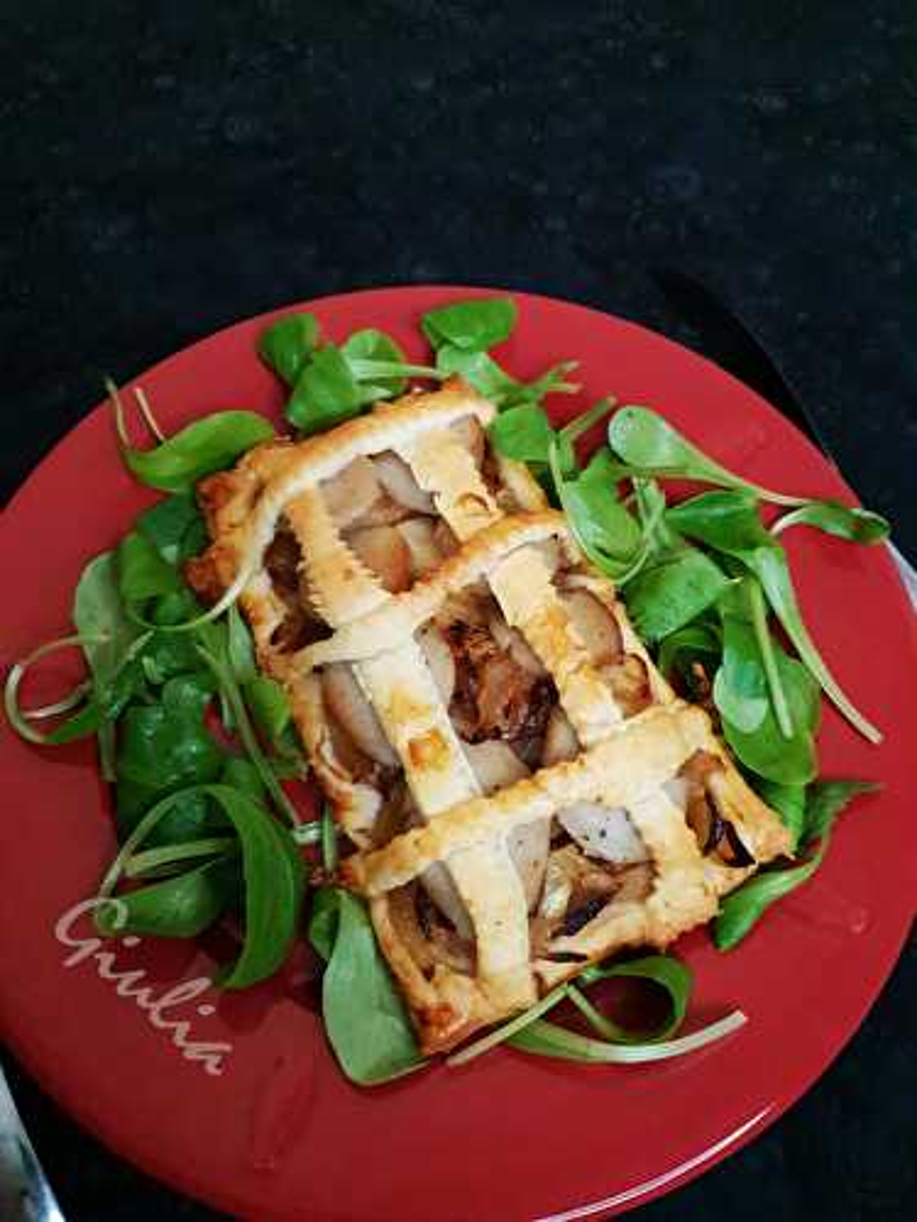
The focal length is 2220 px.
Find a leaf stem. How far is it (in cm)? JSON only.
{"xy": [248, 734], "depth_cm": 56.5}
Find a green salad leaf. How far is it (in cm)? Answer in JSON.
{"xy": [771, 573], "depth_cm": 59.0}
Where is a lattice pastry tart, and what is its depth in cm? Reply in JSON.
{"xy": [473, 712], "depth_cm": 55.5}
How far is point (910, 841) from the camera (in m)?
0.565
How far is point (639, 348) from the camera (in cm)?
62.7
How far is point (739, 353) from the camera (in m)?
0.690
